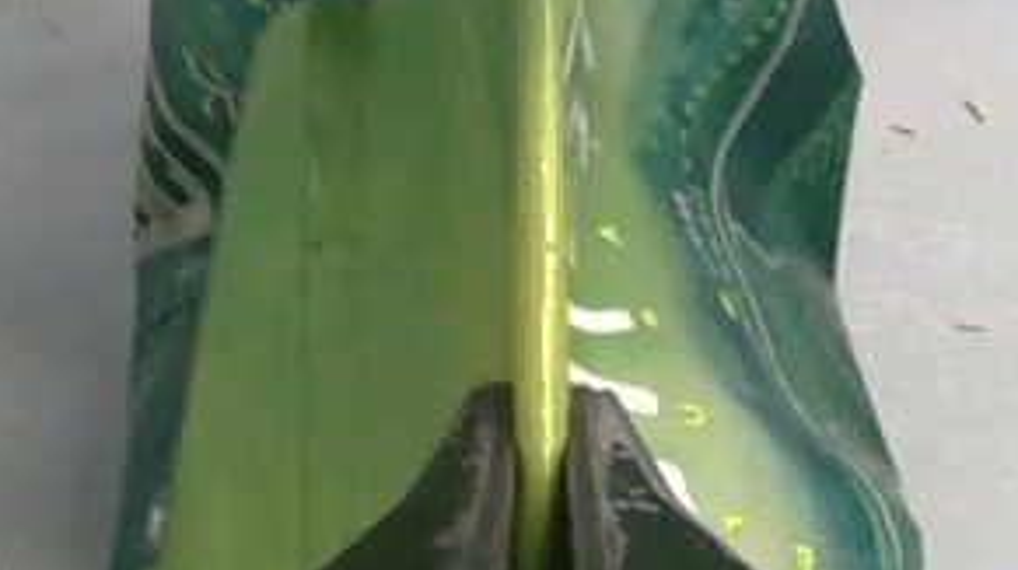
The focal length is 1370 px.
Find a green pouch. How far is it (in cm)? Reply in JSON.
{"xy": [502, 71], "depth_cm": 15.6}
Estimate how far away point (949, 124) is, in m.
0.37
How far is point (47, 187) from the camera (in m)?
0.33
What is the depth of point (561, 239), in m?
0.14
